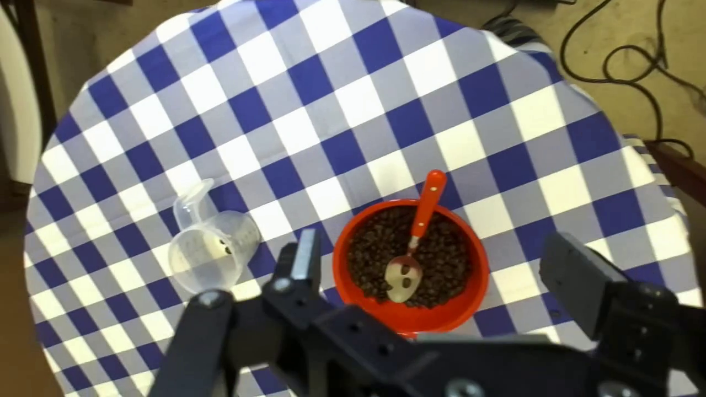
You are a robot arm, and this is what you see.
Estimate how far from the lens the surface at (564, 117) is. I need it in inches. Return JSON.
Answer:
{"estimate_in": 15.9}
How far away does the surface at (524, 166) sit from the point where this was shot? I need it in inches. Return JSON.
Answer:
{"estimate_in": 16.8}
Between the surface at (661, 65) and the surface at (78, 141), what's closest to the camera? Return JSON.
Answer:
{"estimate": "surface at (78, 141)"}
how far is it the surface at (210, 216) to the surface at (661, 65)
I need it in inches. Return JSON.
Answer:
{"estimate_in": 42.8}
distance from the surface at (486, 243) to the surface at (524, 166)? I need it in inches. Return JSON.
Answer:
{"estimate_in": 3.8}
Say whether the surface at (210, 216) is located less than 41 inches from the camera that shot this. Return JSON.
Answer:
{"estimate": true}
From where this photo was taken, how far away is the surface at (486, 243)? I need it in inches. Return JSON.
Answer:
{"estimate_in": 18.0}
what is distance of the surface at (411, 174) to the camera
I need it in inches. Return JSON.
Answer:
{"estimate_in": 17.8}
